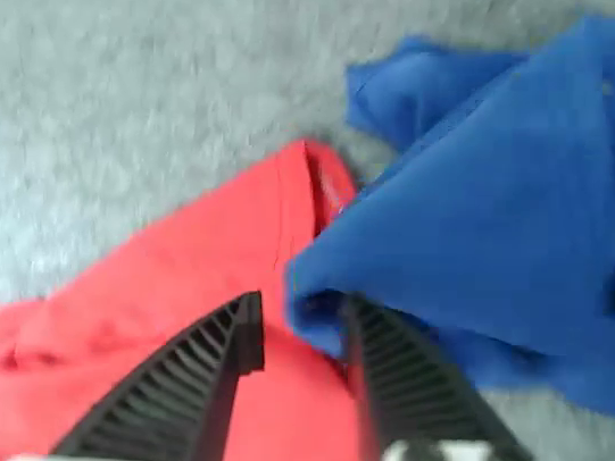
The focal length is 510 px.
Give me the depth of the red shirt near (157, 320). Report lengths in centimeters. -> 25.3
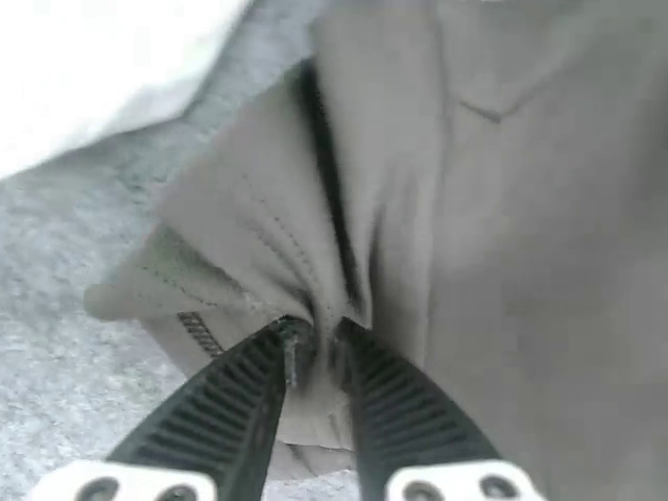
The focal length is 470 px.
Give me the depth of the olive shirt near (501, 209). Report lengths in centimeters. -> 12.5
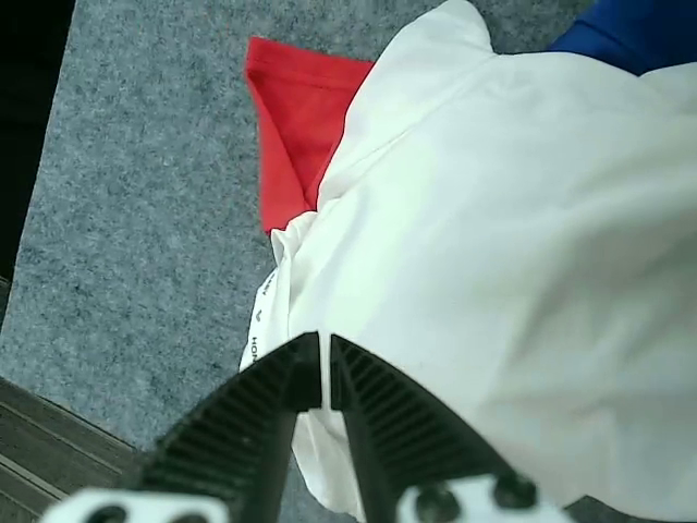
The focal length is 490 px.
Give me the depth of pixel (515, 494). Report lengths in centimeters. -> 7.6
